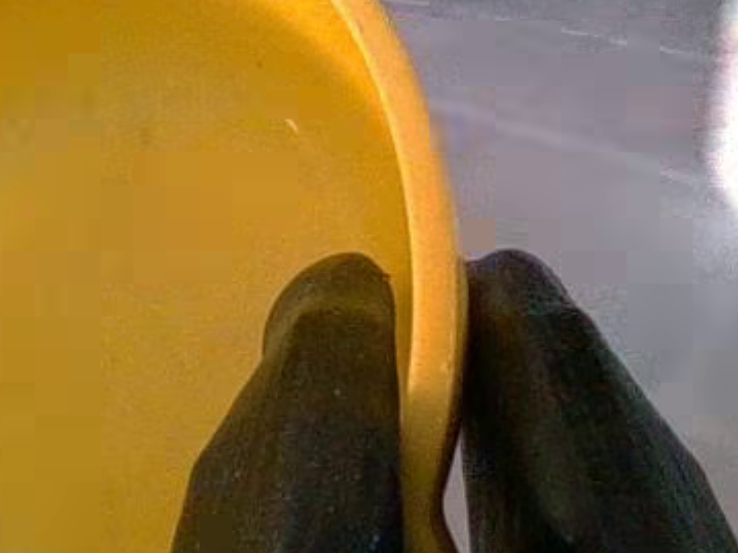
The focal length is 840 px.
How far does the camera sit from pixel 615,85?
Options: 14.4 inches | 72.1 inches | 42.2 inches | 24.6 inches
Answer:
14.4 inches
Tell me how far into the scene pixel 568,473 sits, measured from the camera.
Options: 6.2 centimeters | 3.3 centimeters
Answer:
6.2 centimeters
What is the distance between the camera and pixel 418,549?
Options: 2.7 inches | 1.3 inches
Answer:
2.7 inches
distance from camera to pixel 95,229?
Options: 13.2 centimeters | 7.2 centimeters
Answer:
13.2 centimeters
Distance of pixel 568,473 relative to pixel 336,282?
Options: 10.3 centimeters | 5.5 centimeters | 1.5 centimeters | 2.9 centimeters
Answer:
2.9 centimeters
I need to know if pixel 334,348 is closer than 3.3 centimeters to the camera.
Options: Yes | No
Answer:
No
